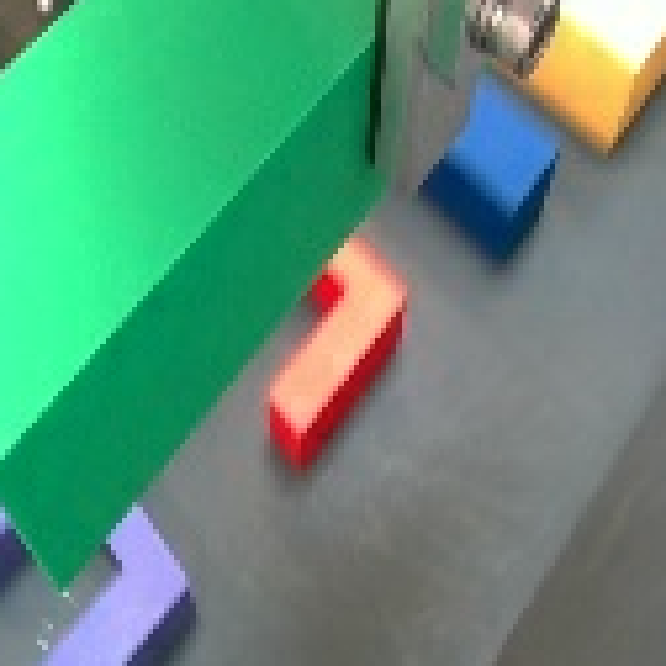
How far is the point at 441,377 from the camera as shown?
14.94 inches

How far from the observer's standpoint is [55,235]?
10.7 cm

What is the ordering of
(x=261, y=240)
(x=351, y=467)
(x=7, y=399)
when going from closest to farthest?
1. (x=7, y=399)
2. (x=261, y=240)
3. (x=351, y=467)

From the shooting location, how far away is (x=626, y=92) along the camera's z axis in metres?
0.396

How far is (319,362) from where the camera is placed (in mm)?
347

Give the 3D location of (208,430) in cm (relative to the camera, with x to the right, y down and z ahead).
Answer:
(-5.5, 3.2, 36.7)

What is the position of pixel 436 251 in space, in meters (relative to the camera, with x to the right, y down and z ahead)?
(0.049, -0.030, 0.404)

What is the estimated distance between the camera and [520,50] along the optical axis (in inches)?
4.23

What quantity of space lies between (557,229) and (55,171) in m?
0.335

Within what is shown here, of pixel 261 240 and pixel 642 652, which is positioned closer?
pixel 261 240

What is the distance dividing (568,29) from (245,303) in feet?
1.051

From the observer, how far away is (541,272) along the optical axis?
401 millimetres

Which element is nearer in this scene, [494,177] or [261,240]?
[261,240]

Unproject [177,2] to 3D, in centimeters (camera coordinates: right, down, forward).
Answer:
(-2.4, -3.8, 12.1)

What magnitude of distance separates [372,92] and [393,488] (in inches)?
9.72

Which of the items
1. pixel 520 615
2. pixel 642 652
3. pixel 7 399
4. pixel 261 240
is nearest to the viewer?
pixel 7 399

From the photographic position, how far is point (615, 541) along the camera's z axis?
32.7 centimetres

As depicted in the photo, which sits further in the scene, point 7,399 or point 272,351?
point 272,351

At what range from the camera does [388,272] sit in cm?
39.9

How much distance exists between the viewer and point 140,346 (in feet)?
0.354

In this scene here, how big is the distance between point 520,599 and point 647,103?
0.713ft

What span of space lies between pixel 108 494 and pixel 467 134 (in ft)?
0.971

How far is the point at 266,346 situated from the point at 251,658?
0.103 metres
